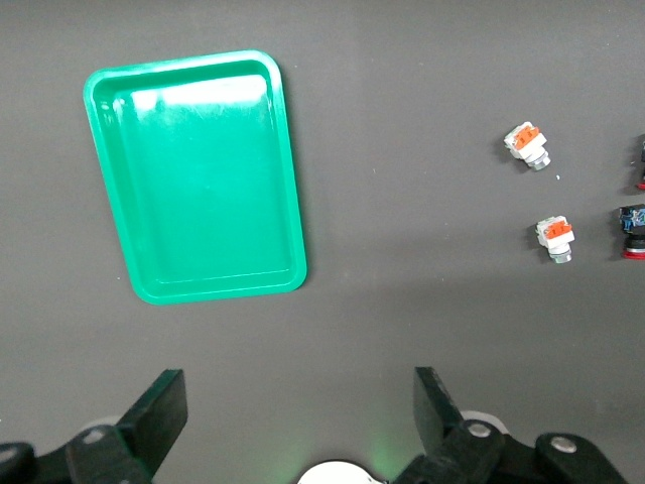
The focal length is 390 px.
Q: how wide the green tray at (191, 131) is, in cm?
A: Around 26.3 centimetres.
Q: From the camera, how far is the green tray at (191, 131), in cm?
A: Around 54.7 centimetres.
